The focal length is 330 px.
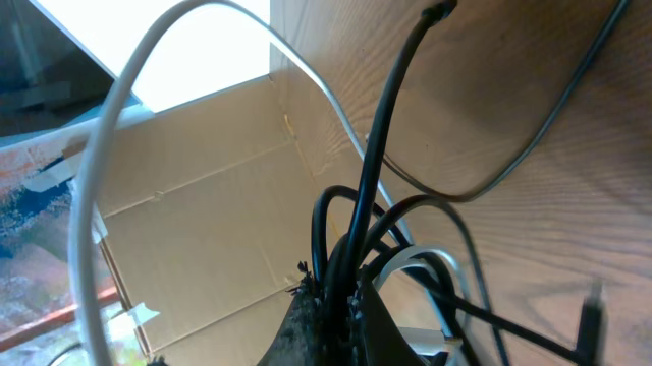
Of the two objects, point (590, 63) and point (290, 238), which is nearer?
point (590, 63)

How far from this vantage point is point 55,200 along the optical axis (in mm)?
856

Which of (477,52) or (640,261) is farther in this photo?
(477,52)

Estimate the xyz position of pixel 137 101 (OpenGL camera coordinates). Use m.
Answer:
(-0.487, 0.211, -0.861)

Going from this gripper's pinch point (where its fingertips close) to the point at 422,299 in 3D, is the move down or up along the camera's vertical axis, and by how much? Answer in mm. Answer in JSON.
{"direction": "down", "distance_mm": 152}

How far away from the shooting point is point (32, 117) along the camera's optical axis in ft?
2.637

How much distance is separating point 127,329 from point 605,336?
97.1 cm

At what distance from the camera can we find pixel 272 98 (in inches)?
38.48

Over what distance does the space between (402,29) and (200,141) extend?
2.505 feet

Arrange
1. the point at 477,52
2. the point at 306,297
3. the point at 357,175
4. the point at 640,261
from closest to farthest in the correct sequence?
the point at 306,297 → the point at 640,261 → the point at 477,52 → the point at 357,175

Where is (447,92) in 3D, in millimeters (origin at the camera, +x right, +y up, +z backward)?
(100, 72, -264)

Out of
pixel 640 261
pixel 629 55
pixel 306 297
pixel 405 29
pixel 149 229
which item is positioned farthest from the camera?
pixel 149 229

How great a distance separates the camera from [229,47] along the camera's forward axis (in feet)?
2.523

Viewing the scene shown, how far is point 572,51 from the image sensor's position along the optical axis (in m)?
0.163

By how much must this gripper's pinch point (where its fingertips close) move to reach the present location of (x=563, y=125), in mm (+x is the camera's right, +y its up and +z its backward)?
(135, 66, -89)

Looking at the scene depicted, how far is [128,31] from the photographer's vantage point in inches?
23.44

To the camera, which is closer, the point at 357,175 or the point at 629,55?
the point at 629,55

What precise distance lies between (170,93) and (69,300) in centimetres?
59.3

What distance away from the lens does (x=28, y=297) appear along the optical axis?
0.818 metres

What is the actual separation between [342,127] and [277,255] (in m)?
0.514

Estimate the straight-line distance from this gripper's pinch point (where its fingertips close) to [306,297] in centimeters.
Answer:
1.5

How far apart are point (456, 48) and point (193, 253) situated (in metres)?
0.844

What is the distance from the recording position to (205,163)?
92.2 centimetres

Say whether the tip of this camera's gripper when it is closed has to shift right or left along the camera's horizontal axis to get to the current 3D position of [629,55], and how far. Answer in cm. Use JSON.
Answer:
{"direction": "right", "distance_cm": 13.3}

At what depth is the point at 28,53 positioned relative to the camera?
811mm

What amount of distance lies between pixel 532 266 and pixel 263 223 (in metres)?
0.755

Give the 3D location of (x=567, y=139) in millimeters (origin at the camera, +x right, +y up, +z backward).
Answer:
(138, 23, -184)
